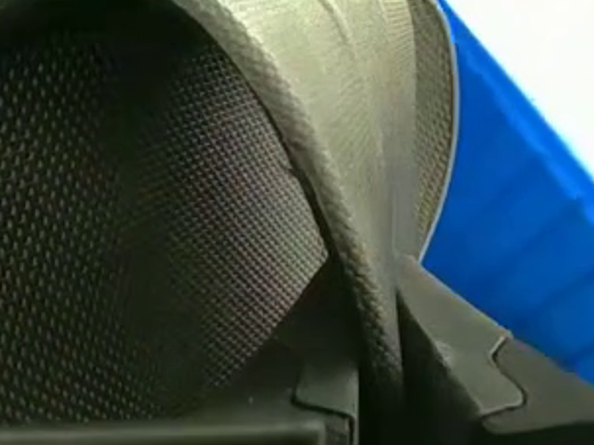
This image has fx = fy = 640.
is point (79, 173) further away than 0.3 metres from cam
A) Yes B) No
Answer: B) No
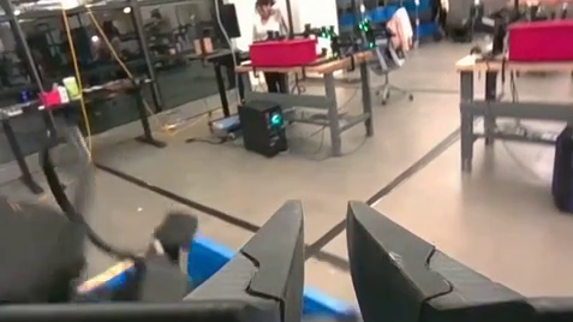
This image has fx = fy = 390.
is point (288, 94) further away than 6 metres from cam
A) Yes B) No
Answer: B) No
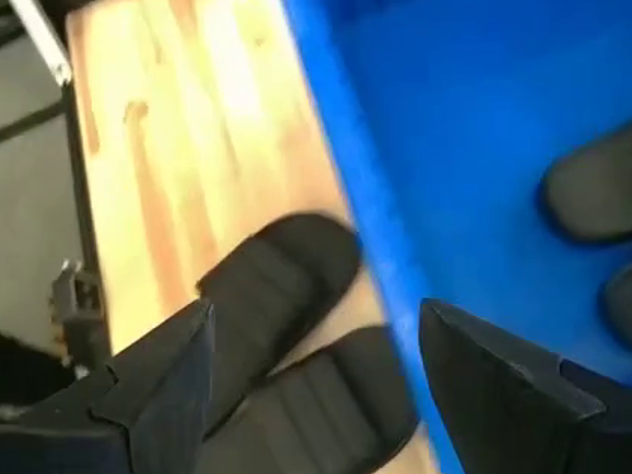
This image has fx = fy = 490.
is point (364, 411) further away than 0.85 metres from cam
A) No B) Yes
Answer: A) No
